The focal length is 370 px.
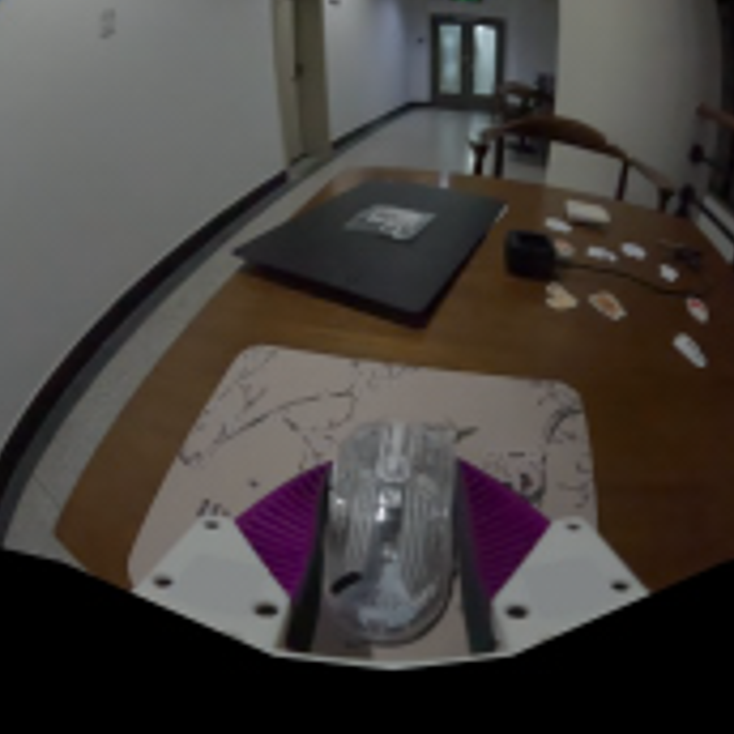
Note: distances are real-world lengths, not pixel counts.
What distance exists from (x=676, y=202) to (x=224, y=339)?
1.697 meters

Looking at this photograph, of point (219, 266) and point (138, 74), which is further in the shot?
point (219, 266)

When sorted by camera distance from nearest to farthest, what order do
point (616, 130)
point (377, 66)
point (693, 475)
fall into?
point (693, 475) → point (616, 130) → point (377, 66)

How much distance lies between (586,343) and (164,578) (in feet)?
1.064

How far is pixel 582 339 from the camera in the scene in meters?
0.283

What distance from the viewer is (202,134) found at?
1.717 m

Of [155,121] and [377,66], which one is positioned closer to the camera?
[155,121]

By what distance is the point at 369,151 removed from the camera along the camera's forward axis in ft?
11.584

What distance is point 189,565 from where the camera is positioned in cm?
8.6

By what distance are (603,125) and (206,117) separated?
209.3 centimetres

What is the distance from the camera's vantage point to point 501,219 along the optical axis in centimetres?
45.0

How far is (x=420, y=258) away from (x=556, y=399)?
0.649ft

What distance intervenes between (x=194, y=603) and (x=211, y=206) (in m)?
2.430

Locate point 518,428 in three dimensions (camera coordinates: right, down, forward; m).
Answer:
(0.098, 0.042, 0.228)

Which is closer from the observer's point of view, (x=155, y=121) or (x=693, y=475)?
(x=693, y=475)

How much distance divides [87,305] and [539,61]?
22.962ft

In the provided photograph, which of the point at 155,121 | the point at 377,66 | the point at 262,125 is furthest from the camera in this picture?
the point at 377,66

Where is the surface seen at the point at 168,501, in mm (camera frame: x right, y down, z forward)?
(-127, 88, 202)

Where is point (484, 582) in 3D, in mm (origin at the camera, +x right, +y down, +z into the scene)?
(30, 60, 85)

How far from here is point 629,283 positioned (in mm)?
339

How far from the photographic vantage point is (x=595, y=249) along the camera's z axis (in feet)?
1.285

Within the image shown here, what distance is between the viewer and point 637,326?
0.289 m

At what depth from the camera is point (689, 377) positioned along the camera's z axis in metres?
0.238
